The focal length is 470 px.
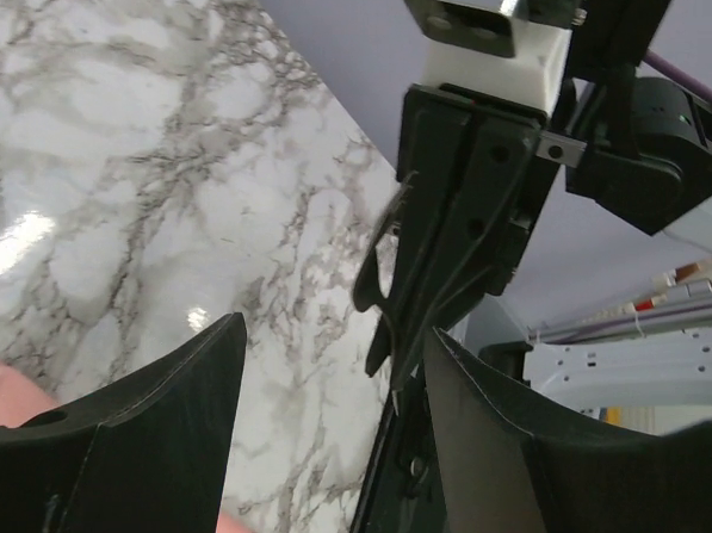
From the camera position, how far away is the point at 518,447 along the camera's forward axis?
6.0 centimetres

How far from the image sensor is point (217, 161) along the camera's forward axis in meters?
0.45

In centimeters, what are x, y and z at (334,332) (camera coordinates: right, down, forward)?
(-2.3, 7.1, 50.5)

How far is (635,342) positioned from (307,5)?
0.53 m

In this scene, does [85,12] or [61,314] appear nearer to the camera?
[61,314]

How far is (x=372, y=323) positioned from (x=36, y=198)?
13.99 inches

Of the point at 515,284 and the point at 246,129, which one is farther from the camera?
the point at 515,284

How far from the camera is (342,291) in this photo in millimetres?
533

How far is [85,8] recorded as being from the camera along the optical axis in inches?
15.41

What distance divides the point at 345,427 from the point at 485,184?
1.158 feet

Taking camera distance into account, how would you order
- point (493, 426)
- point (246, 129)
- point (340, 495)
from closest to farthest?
point (493, 426) → point (340, 495) → point (246, 129)

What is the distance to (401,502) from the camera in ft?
1.66

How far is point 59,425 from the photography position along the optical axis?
0.07 metres

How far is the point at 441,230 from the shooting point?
0.21 metres

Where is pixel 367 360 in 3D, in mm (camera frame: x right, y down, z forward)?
(5, 44, 216)

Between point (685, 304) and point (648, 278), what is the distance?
0.09 m

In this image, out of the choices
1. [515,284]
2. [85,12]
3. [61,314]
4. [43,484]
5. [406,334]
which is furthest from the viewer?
[515,284]

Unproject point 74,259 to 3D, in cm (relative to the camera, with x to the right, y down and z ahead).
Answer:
(-20.2, -0.5, 33.2)

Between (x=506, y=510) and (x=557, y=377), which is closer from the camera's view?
(x=506, y=510)

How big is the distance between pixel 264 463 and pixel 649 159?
0.36 metres

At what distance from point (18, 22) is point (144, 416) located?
1.326ft

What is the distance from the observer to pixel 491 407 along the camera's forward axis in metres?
0.08

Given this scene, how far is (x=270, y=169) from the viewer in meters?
0.50
